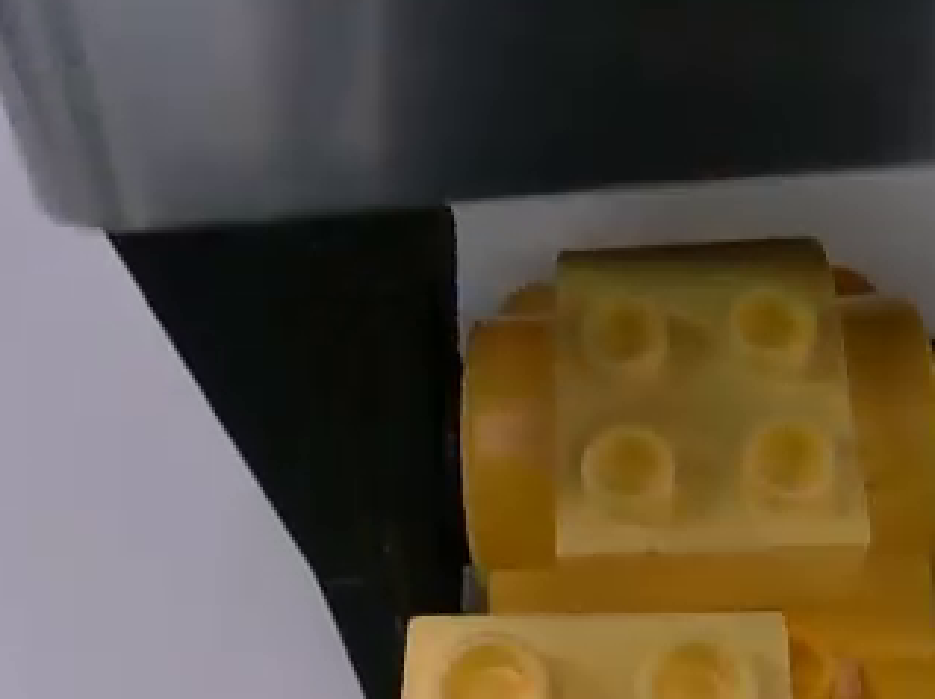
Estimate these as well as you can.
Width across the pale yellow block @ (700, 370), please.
3.1 cm.
